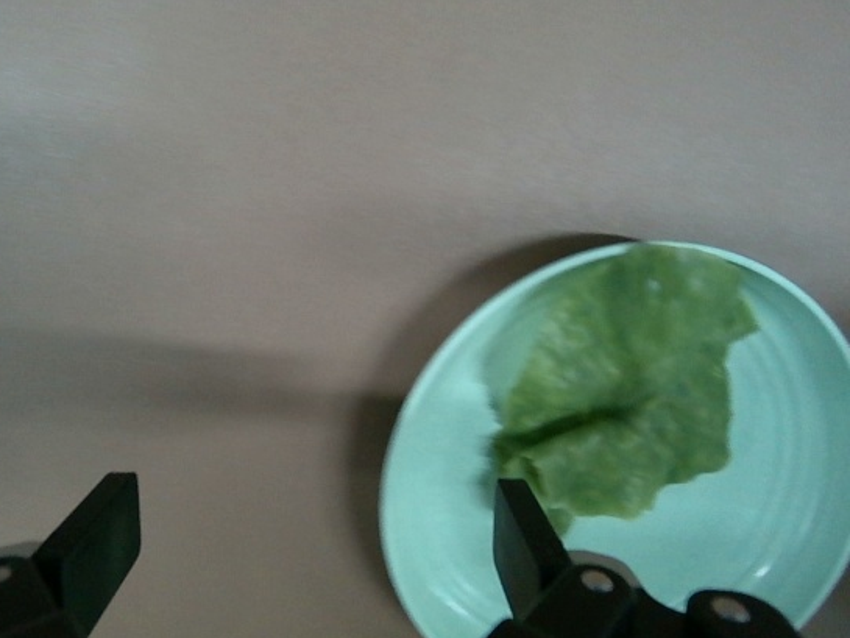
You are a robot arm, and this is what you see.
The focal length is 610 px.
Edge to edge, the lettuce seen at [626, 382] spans ninety-two millimetres.
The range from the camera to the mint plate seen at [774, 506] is two hundred fifty-three millimetres.
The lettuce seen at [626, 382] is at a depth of two hundred twenty-seven millimetres.
